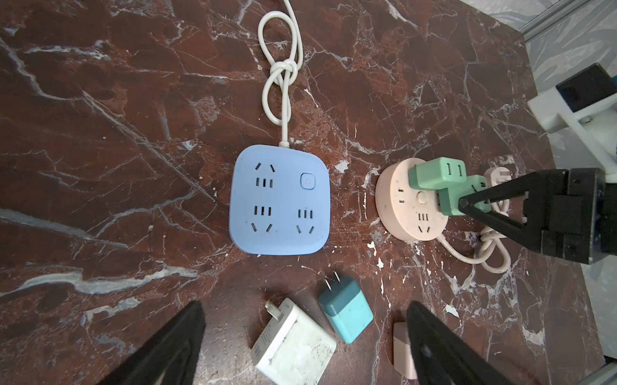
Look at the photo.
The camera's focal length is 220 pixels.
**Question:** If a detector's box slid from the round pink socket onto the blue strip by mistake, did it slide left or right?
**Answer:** Left

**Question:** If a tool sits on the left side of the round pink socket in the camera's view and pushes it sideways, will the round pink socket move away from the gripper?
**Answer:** Yes

